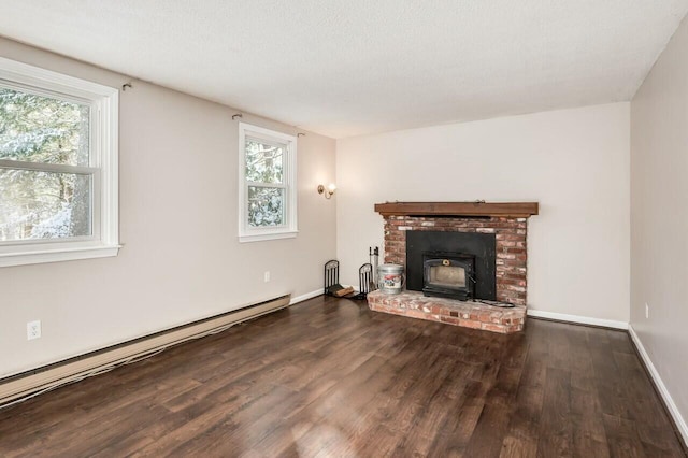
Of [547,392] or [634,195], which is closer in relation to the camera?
[547,392]

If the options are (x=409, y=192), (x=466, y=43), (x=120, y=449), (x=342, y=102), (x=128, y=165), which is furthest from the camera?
(x=409, y=192)

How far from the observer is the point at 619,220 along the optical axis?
3.97m

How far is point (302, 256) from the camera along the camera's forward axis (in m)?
5.33

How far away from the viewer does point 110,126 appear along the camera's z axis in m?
3.10

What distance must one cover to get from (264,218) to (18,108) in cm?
262

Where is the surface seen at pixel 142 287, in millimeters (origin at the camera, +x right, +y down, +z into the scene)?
(-1836, 534, 3383)

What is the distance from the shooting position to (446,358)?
3258 mm

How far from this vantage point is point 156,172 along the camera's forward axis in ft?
11.4

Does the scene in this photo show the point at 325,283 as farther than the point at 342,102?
Yes

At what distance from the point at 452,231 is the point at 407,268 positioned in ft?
2.68

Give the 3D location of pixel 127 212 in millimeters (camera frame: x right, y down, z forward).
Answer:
(-1900, -146, 3258)

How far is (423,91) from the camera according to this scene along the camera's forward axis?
3.62 meters

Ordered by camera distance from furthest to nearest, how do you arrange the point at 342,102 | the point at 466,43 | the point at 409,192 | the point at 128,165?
the point at 409,192, the point at 342,102, the point at 128,165, the point at 466,43

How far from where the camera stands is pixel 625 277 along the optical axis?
3.97 meters

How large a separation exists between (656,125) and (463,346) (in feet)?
7.88

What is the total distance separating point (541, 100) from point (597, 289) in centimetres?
216

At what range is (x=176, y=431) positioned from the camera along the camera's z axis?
86.0 inches

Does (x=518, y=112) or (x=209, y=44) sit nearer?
(x=209, y=44)

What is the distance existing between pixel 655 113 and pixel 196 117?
407cm

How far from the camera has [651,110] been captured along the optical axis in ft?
9.87

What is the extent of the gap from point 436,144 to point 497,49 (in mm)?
2406

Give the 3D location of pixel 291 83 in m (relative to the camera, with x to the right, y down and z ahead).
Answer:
(-0.47, -1.32, 3.38)
